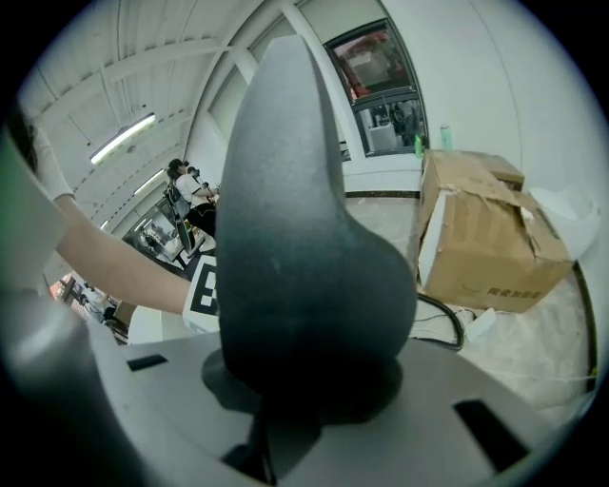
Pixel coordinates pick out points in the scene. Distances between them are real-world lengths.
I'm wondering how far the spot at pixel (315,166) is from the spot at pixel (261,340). Approx. 78 mm
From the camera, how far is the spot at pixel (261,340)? Approx. 55 mm
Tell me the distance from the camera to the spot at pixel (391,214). Approx. 1307 mm
